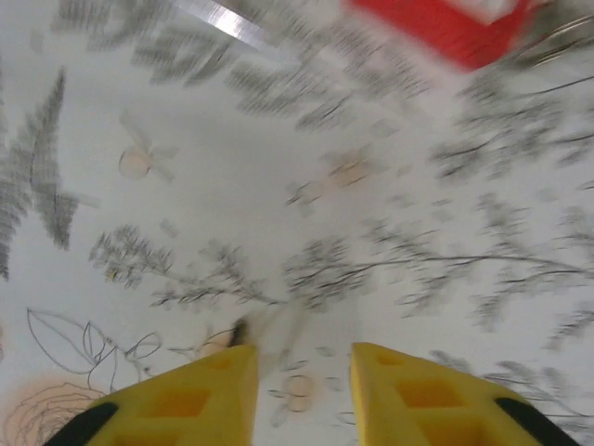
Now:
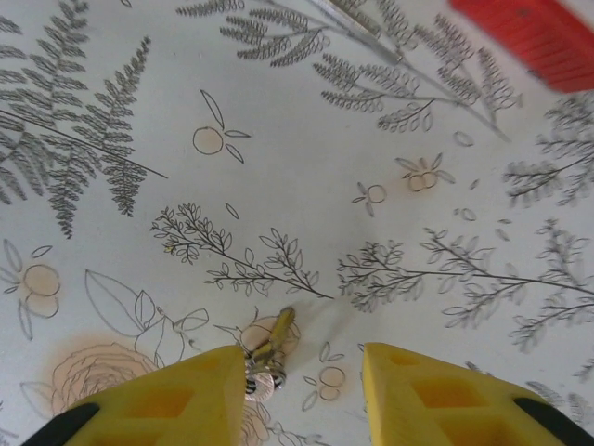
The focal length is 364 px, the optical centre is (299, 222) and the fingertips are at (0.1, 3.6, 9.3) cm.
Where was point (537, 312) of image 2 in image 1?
[493, 288]
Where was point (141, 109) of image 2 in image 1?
[64, 144]
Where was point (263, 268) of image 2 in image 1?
[208, 282]
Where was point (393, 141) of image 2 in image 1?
[316, 140]
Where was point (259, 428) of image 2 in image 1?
out of view
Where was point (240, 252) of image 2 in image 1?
[183, 270]
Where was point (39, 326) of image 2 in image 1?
out of view
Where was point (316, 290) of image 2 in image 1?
[266, 297]
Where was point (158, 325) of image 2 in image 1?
[109, 357]
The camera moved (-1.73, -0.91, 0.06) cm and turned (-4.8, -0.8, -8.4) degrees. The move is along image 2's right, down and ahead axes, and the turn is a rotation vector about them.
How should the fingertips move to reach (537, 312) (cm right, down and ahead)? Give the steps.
Match in image 1: (493, 288)
Lens distortion: small
Without the rotation = (493, 288) rotated by (4.8, 0.8, 8.4) degrees = (487, 285)
Shift in x = 487 - 537 = -50 px
Pixels from centre = 487 - 299 = 188 px
Depth = (focal length * move right - pixels from centre * move ahead) / shift = (364 * (-1.73) - 188 * 0.06) / (-50) = (-629.72 - 11.28) / (-50) = -641 / (-50) = 12.8 cm
Right of the camera = (x - centre x) * depth / focal length = (537 - 299) * 12.8 / 364 = 8.4 cm
Down from the camera = (y - centre y) * depth / focal length = (312 - 222) * 12.8 / 364 = 3.2 cm
Offset = (right, down, depth) - fingertips = (8.4, 3.2, 12.8) - (0.1, 3.6, 9.3) = (8.3, -0.4, 3.5) cm
Would the fingertips close on that exact spot? no
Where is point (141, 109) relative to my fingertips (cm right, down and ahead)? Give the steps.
Match in image 1: (64, 144)
Lens distortion: small
Without the rotation = (64, 144) rotated by (4.8, 0.8, 8.4) degrees = (82, 78)
Shift in x = 82 - 141 = -59 px
Pixels from centre = 82 - 299 = -217 px
Depth = (focal length * move right - pixels from centre * move ahead) / shift = (364 * (-1.73) - (-217) * 0.06) / (-59) = (-629.72 - (-13.02)) / (-59) = -616.7 / (-59) = 10.5 cm
Right of the camera = (x - centre x) * depth / focal length = (141 - 299) * 10.5 / 364 = -4.6 cm
Down from the camera = (y - centre y) * depth / focal length = (109 - 222) * 10.5 / 364 = -3.3 cm
Offset = (right, down, depth) - fingertips = (-4.6, -3.3, 10.5) - (0.1, 3.6, 9.3) = (-4.7, -6.9, 1.2) cm
Would the fingertips close on that exact spot? no
